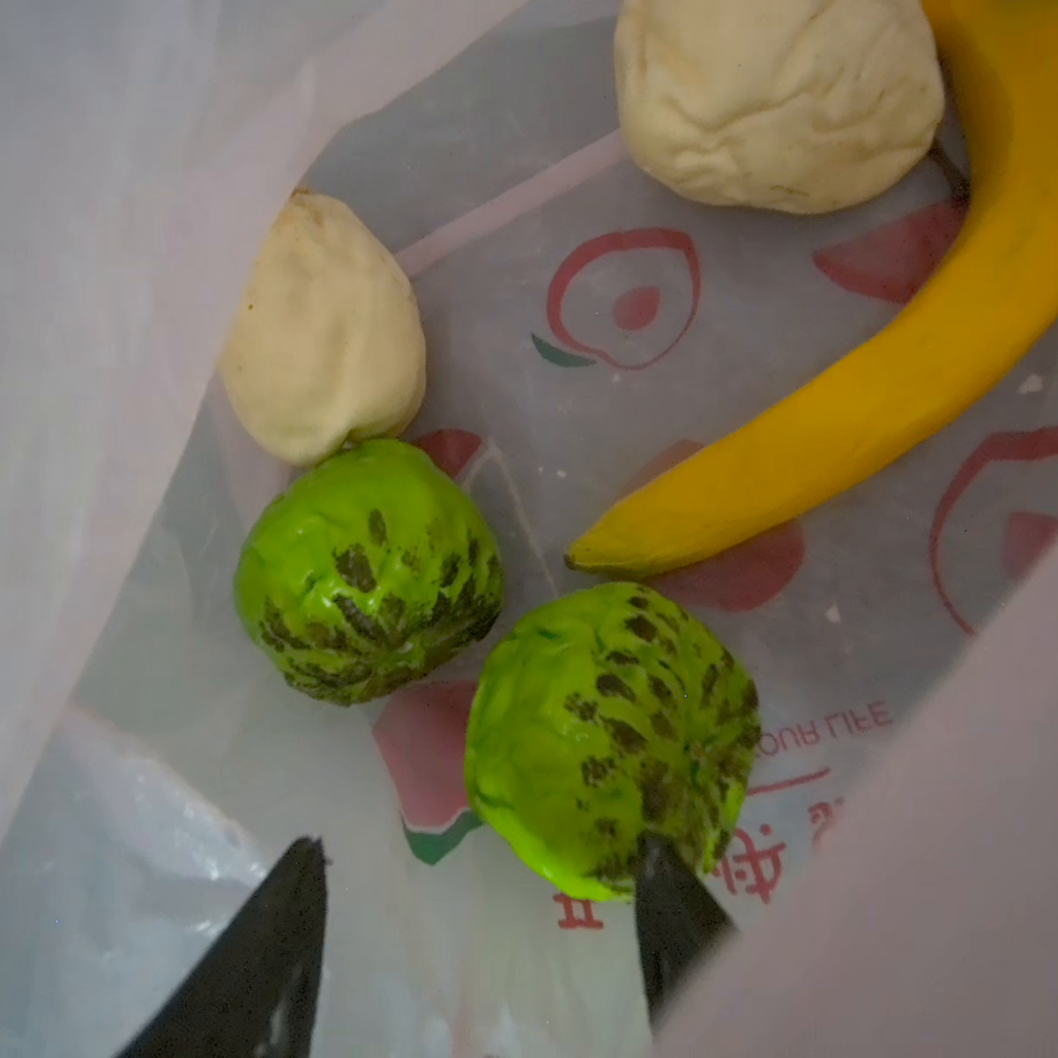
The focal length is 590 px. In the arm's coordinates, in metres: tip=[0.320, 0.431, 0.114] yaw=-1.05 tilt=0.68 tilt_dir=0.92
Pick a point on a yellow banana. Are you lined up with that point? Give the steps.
Yellow banana: pixel (957, 349)
Going straight down, the gripper lands at: (519, 810)
Error right in the picture ≈ 0.105 m
Error up in the picture ≈ 0.100 m
Picture right, in the arm's axes = (cos(yaw), sin(yaw)) = (cos(-1.05), sin(-1.05)) = (0.498, -0.867)
Picture up, in the arm's axes = (-sin(yaw), cos(yaw)) = (0.867, 0.498)
Move = error right · picture right + error up · picture up = 0.105 · (0.498, -0.867) + 0.100 · (0.867, 0.498) = (0.139, -0.041) m
Target = tip + move = (0.320, 0.431) + (0.139, -0.041) = (0.459, 0.390) m
Distance to move = √(0.139² + (-0.041)²) = 0.145 m
Lined up (within 0.02 m)? 0.145 ≥ 0.02, so no
